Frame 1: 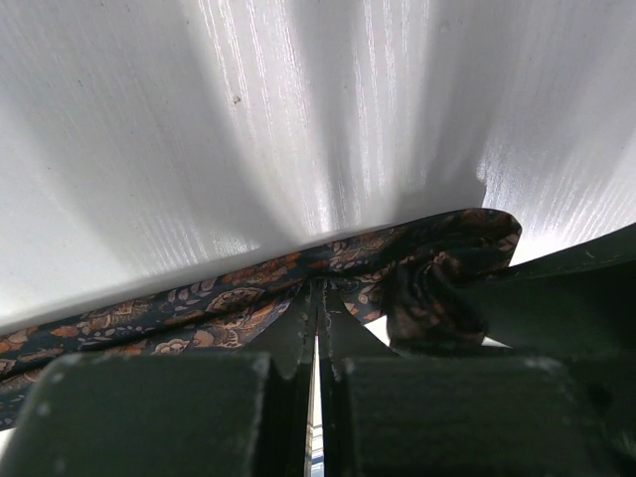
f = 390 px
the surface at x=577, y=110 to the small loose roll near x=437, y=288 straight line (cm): 7.3
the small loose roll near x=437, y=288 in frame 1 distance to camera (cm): 13.9
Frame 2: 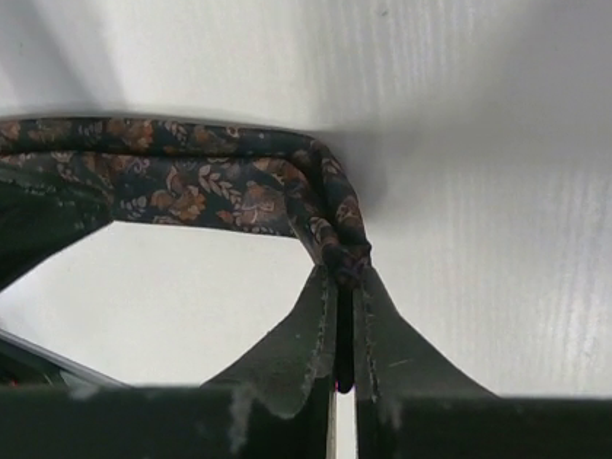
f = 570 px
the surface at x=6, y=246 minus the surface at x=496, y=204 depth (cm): 5.4
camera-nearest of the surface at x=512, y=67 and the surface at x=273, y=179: surface at x=512, y=67
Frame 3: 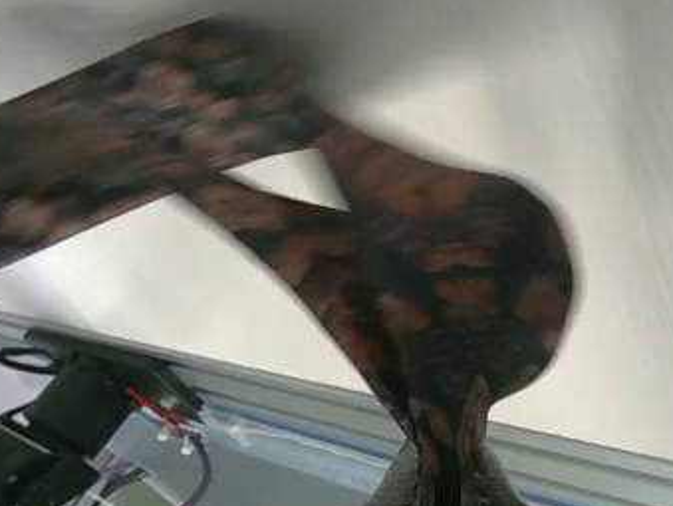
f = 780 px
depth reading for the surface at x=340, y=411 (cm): 45.8
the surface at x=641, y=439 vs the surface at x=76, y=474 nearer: surface at x=641, y=439
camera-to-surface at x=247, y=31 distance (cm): 25.1
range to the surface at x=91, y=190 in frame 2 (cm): 23.1
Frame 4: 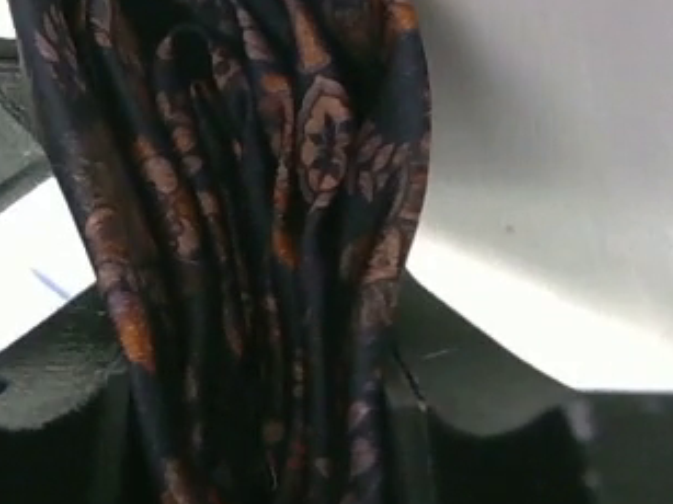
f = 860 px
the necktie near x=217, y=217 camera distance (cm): 10.0
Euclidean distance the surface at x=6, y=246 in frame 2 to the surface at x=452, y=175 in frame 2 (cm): 16.0
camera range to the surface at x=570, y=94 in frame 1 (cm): 11.9
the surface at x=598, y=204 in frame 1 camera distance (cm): 16.3
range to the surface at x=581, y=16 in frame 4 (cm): 8.4
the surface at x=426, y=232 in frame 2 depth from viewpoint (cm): 17.6
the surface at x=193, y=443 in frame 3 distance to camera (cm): 69.8
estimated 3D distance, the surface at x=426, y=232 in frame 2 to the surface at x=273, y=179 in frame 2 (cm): 5.1
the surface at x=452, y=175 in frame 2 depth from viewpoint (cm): 16.2
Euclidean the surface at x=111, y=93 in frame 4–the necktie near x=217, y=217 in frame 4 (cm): 2.0
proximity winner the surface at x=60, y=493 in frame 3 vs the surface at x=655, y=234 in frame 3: surface at x=655, y=234 in frame 3
